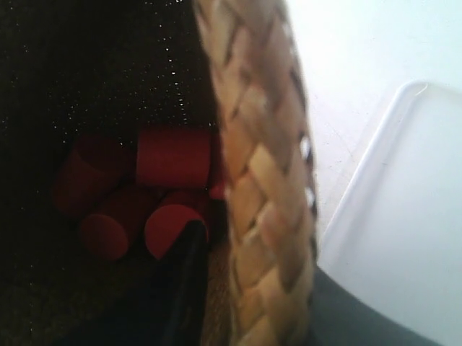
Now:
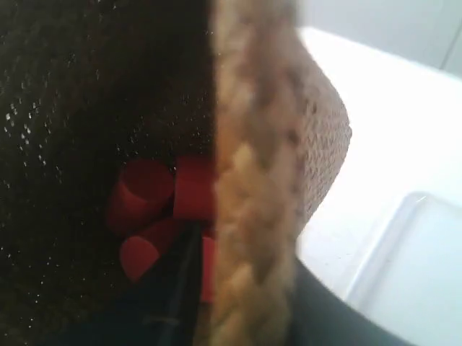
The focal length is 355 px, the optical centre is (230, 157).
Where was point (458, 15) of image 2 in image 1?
out of view
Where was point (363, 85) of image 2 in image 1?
out of view
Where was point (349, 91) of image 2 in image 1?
out of view
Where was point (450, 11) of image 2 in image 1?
out of view
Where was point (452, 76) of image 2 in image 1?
out of view
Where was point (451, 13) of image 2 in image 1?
out of view
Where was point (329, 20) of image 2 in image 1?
out of view
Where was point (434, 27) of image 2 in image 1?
out of view
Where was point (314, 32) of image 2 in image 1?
out of view
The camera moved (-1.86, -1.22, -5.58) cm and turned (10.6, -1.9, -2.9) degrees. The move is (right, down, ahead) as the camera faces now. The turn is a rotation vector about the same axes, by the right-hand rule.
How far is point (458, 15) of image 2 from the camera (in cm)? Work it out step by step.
Same point in image 1: out of view, so can't triangulate
Depth ≈ 55.6 cm
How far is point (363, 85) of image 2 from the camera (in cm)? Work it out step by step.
Same point in image 1: out of view, so can't triangulate
Depth ≈ 55.0 cm
